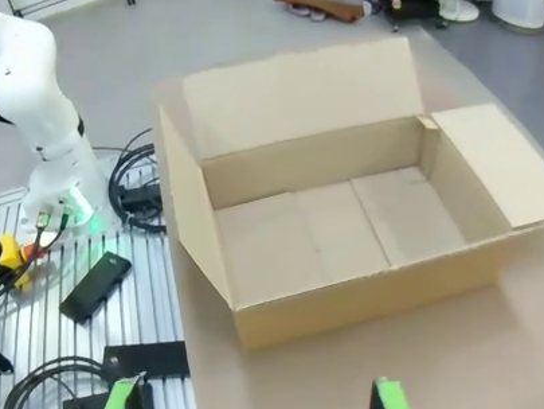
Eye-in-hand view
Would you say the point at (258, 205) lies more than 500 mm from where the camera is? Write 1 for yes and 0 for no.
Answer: 1
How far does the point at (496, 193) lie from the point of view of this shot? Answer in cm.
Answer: I'd say 58.8 cm.
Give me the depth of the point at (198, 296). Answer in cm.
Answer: Approximately 64.1 cm.
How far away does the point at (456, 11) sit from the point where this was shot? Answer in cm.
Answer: About 299.1 cm.
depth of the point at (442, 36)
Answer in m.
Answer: Maybe 2.896 m.
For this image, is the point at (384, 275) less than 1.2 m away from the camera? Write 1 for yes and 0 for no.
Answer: 1
